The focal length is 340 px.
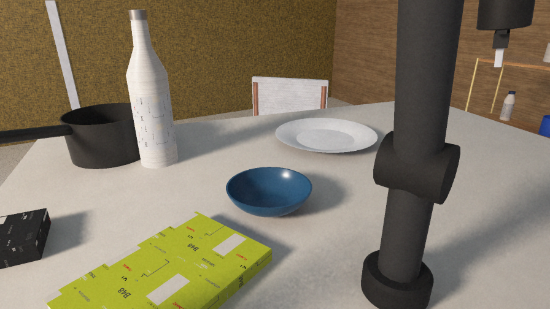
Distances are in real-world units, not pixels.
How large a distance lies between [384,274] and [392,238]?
50 millimetres

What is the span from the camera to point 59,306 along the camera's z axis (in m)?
0.357

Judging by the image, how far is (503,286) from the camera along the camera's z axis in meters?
0.405

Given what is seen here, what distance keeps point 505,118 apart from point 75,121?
1.952m

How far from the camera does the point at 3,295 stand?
395mm

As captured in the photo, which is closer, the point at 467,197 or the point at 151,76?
the point at 467,197

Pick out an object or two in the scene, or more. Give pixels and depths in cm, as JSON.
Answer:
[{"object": "bottle", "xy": [150, 99], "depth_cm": 64.7}, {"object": "plate", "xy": [326, 135], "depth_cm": 87.0}, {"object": "pot", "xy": [90, 138], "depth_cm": 67.3}, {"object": "bowl", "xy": [269, 190], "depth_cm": 60.6}]

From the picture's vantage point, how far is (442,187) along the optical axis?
0.300m

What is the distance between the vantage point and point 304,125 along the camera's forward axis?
3.009ft

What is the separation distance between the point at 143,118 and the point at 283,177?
29.6 cm

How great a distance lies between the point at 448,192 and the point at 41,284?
0.471 metres

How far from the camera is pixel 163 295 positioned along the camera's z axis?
37.1 cm

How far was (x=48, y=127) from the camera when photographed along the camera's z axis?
634mm

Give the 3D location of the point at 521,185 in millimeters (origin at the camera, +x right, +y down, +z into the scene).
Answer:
(456, 57, 633)

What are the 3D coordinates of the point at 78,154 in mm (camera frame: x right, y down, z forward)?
(-400, -1, 694)

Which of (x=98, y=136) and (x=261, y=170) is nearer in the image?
(x=261, y=170)

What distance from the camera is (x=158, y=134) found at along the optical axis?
678 mm

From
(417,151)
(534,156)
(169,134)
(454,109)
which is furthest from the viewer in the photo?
(454,109)
